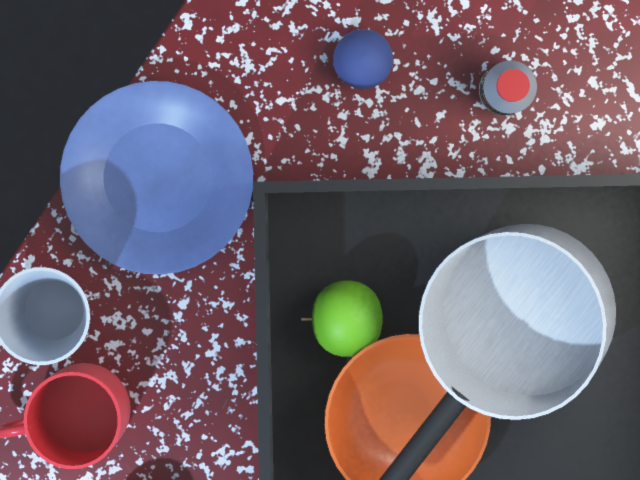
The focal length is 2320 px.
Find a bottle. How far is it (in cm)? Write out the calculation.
Position in the image: (507, 88)
Endpoints: (496, 65), (519, 111)
Span in pixels = sqrt((519 - 496)^2 + (111 - 65)^2) = 51 px
Real span ≈ 4.8 cm
Distance from the camera = focal length * real span / span in pixels = 2320 * 4.8 / 51 = 218.4 cm
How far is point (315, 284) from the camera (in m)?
2.233
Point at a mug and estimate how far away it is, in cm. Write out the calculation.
Position in the image: (74, 416)
Endpoints: (38, 387), (106, 453)
Span in pixels = sqrt((106 - 38)^2 + (453 - 387)^2) = 95 px
Real span ≈ 9.0 cm
Distance from the camera = focal length * real span / span in pixels = 2320 * 9.0 / 95 = 219.8 cm
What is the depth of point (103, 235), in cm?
222.1
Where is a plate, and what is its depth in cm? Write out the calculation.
Position in the image: (156, 177)
Endpoints: (60, 178), (252, 178)
Span in pixels = 252 - 60 = 192 px
Real span ≈ 18.3 cm
Distance from the camera = focal length * real span / span in pixels = 2320 * 18.3 / 192 = 221.1 cm
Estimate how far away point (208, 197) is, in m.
2.230
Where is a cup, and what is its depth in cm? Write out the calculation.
Position in the image: (42, 316)
Endpoints: (45, 267), (45, 364)
Span in pixels = 364 - 267 = 97 px
Real span ≈ 8.9 cm
Distance from the camera = focal length * real span / span in pixels = 2320 * 8.9 / 97 = 212.9 cm
